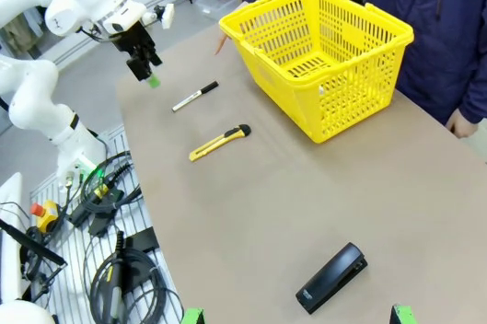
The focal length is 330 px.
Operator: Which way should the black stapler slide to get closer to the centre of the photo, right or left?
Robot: left
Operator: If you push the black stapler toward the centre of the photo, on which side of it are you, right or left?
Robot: right
